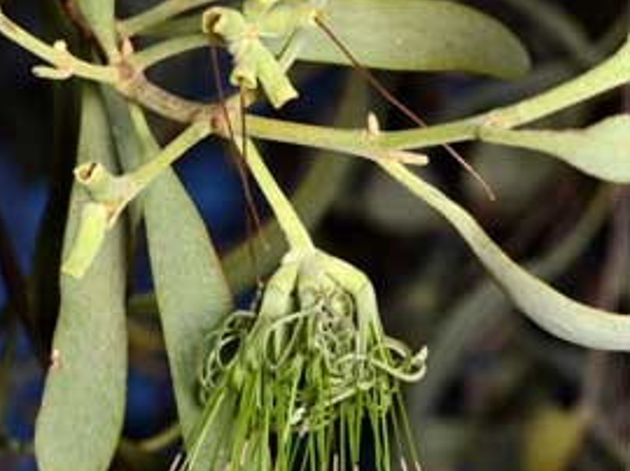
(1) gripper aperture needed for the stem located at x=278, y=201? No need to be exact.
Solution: That'd be about 2 mm.
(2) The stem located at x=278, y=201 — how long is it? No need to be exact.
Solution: It's about 14 mm long.
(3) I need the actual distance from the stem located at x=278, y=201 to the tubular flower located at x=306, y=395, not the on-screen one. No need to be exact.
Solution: Roughly 24 mm in a straight line.
